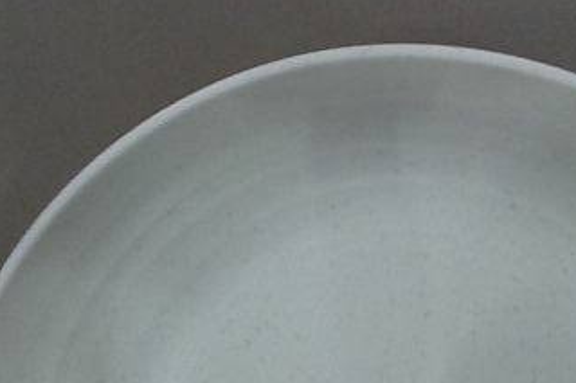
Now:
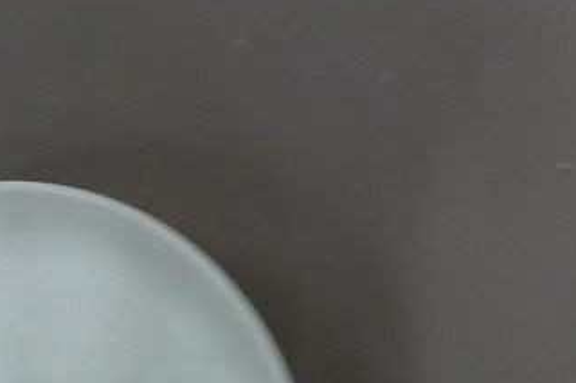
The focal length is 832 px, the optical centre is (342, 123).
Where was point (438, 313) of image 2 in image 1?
out of view
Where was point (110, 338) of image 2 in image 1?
[463, 288]
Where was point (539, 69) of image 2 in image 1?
out of view
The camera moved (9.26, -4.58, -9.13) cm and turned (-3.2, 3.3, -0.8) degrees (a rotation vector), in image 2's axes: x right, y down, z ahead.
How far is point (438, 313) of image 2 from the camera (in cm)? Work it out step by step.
Same point in image 1: out of view, so can't triangulate
Depth: about 27.1 cm
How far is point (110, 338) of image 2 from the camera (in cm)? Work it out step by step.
Same point in image 1: (463, 288)
Lens distortion: small
Without the rotation = (463, 288) rotated by (3.2, -3.3, 0.8) degrees = (412, 241)
Disparity in x = 412 - 110 = 302 px
Pixels from centre = 412 - 342 = 70 px
Depth = (focal length * move right - pixels from centre * move ahead) / disparity = (832 * 9.26 - 70 * (-9.13)) / 302 = (7704.32 - (-639.1)) / 302 = 8343.42 / 302 = 27.6 cm
